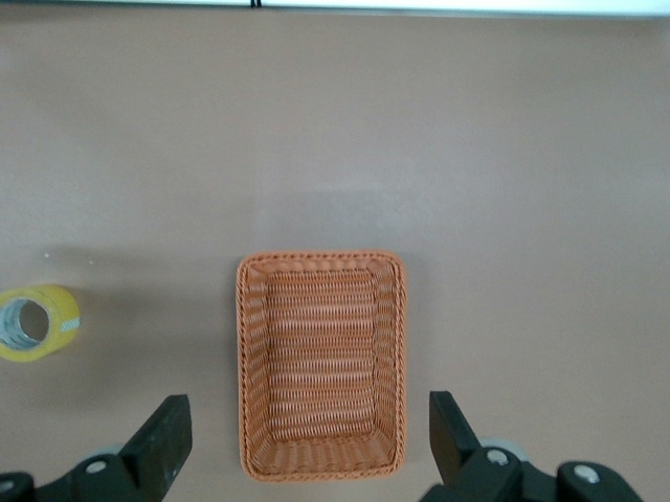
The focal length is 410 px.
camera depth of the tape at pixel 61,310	59.0 centimeters
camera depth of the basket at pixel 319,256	59.9 centimeters
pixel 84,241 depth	62.5 centimeters
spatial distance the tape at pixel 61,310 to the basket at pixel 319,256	38.8 centimeters
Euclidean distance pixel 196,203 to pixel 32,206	25.0 centimeters
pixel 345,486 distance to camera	65.5 centimeters
